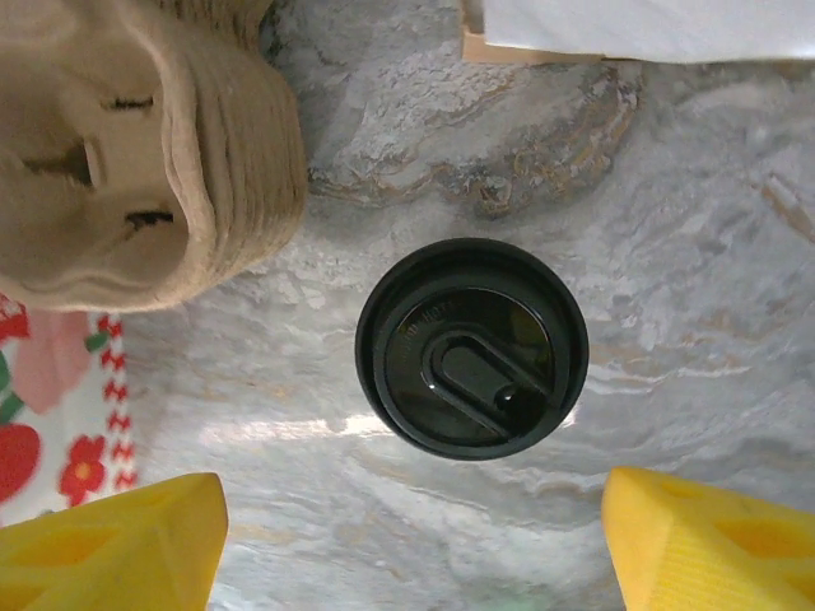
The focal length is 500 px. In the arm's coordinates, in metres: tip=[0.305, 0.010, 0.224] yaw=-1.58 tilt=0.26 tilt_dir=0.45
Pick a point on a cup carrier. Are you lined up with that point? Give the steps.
Cup carrier: at (141, 167)
Spot straight below the gripper: (441, 355)
Gap right in the picture ≈ -0.126 m
Gap up in the picture ≈ 0.071 m
Picture right, in the arm's axes = (cos(yaw), sin(yaw)) = (cos(-1.58), sin(-1.58)) = (-0.009, -1.000)
Picture up, in the arm's axes = (-sin(yaw), cos(yaw)) = (1.000, -0.009)
Move = gap right · picture right + gap up · picture up = -0.126 · (-0.009, -1.000) + 0.071 · (1.000, -0.009) = (0.072, 0.125) m
Target = tip + move = (0.305, 0.010) + (0.072, 0.125) = (0.377, 0.135) m
Length of the move = √(0.072² + 0.125²) = 0.144 m
Lined up (within 0.02 m)? 0.144 ≥ 0.02, so no
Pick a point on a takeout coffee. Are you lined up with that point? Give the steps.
Takeout coffee: at (471, 348)
Spot straight below the gripper: (441, 355)
Gap right in the picture ≈ 0.011 m
Gap up in the picture ≈ 0.003 m
Picture right, in the arm's axes = (cos(yaw), sin(yaw)) = (cos(-1.58), sin(-1.58)) = (-0.009, -1.000)
Picture up, in the arm's axes = (-sin(yaw), cos(yaw)) = (1.000, -0.009)
Move = gap right · picture right + gap up · picture up = 0.011 · (-0.009, -1.000) + 0.003 · (1.000, -0.009) = (0.003, -0.011) m
Target = tip + move = (0.305, 0.010) + (0.003, -0.011) = (0.308, -0.001) m
Length of the move = √(0.003² + (-0.011)²) = 0.011 m
Lined up (within 0.02 m)? 0.011 < 0.02, so yes
